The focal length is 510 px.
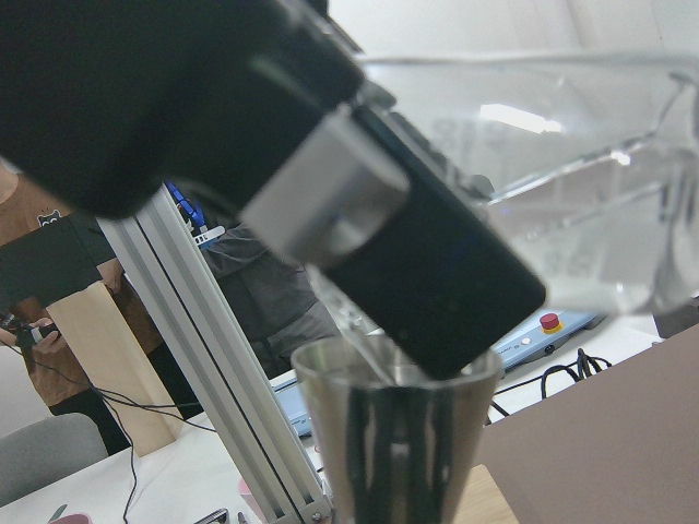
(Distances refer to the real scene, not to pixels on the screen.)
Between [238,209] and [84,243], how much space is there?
1075 mm

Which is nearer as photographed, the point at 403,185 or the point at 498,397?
the point at 403,185

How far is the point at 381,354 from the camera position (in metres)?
0.143

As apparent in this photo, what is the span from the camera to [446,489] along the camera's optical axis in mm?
113

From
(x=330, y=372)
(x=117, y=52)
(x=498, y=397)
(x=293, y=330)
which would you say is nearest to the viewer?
(x=117, y=52)

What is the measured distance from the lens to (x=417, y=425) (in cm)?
10.7

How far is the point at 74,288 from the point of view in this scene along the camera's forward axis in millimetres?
1065

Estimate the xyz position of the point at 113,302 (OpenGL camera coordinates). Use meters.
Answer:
(-0.537, -0.086, -1.149)

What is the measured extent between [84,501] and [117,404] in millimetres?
204

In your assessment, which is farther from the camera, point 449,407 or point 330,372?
point 330,372

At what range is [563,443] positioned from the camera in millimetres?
482

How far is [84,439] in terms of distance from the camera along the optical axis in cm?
124.6

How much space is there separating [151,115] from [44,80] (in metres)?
0.020

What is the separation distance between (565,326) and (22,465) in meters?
1.315

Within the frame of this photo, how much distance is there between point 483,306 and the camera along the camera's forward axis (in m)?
0.124

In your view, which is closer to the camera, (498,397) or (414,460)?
(414,460)

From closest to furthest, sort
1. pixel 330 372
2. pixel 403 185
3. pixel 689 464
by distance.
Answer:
pixel 403 185
pixel 330 372
pixel 689 464

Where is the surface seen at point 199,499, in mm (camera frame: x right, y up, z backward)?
(-260, -405, -875)

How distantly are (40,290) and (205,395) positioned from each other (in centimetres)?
76.9

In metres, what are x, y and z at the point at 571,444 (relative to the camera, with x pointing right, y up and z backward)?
(0.207, -0.169, -0.476)

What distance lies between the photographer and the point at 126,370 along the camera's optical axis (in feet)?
3.652

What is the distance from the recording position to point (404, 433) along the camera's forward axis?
10.7 centimetres
